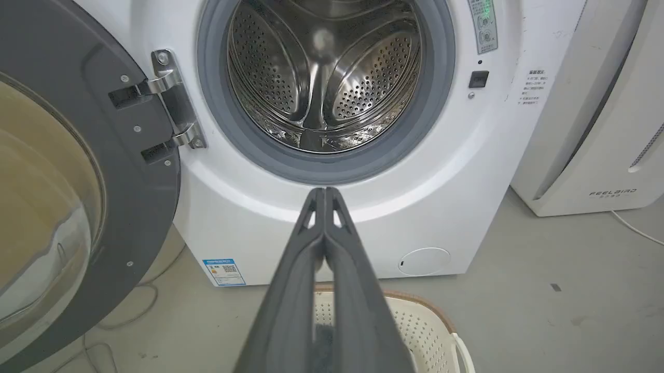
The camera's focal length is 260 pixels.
Out of the point at column 453, row 301 and the cream perforated basket at pixel column 420, row 326, which one is the farther away?
[A] the cream perforated basket at pixel column 420, row 326
[B] the point at column 453, row 301
[B] the point at column 453, row 301
What distance separates the washing machine at pixel column 249, row 217 from the camera?
[A] 90.8 cm
[B] 47.0 cm
[C] 175.5 cm
[D] 24.3 cm
[B] 47.0 cm
Need depth of the point at column 189, row 117 from the camera.
[A] 36.6 cm
[B] 24.7 cm
[C] 80.2 cm
[D] 54.2 cm
[A] 36.6 cm
How far would I have to move to get from the washing machine at pixel column 249, row 217 to the cream perforated basket at pixel column 420, row 326 in a straight line?
[A] 17.8 cm
[B] 76.5 cm
[C] 36.9 cm
[D] 8.6 cm
[C] 36.9 cm
